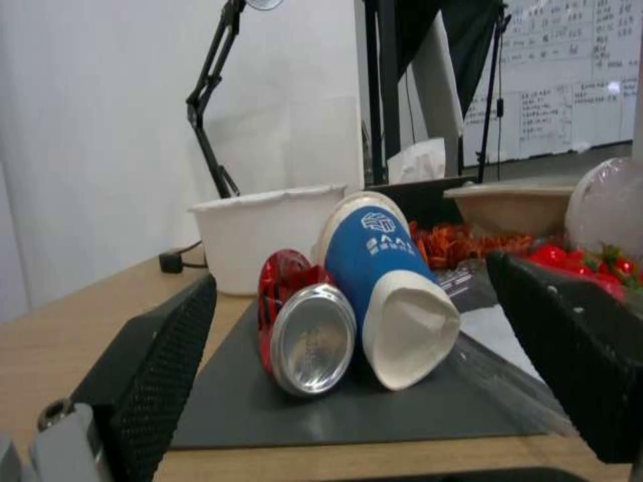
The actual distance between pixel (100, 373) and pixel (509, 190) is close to 433 millimetres.
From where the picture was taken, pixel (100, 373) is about 73 millimetres away.
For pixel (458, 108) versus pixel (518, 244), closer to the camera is pixel (518, 244).
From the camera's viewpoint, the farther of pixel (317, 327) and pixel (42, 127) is pixel (42, 127).
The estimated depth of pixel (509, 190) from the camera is 396 millimetres.
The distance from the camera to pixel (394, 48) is 836 millimetres.
